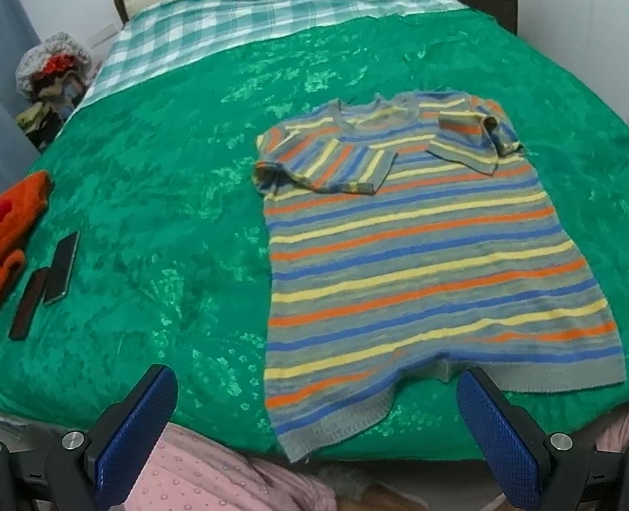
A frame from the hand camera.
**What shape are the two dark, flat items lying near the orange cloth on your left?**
Thin and rectangular

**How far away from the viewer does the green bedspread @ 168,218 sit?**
Around 47.3 centimetres

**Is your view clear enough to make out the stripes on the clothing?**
Yes, the image is clear enough for the stripes to be seen easily.

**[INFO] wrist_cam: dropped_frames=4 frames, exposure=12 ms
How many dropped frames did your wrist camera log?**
The log shows 4 dropped frames.

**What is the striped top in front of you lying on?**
It is lying on a bed with a green patterned cover.

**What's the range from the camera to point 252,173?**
Around 48.5 centimetres

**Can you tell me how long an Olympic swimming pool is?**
An Olympic swimming pool is 50 metres long.

